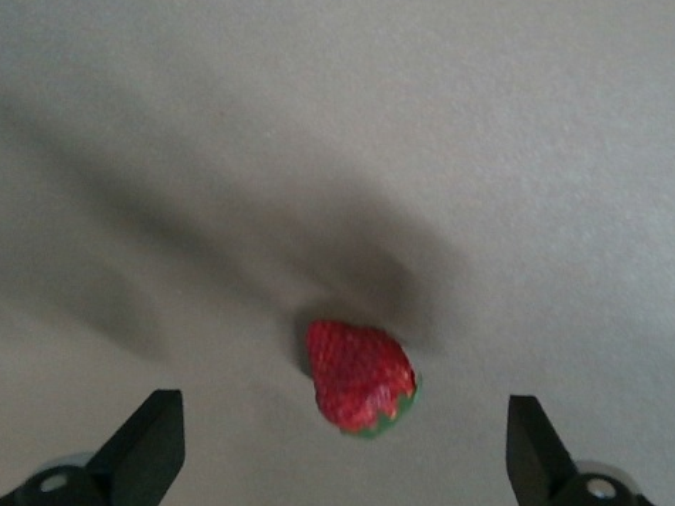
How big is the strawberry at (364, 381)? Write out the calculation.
Physical size ≈ 3.3 cm
Endpoints: (355, 326), (374, 435)
Size in the image = sqrt((374 - 355)^2 + (435 - 326)^2) = 111 px
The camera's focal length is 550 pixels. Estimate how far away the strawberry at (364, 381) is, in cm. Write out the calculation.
Distance from the camera = focal length * physical size / size in the image = 550 * 3.3 / 111 = 16.4 cm
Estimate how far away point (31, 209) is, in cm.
16.3
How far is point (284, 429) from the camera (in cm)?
18.8
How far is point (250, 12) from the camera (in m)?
0.152
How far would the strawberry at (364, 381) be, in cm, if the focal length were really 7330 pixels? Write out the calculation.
Distance from the camera = focal length * physical size / size in the image = 7330 * 3.3 / 111 = 217.9 cm
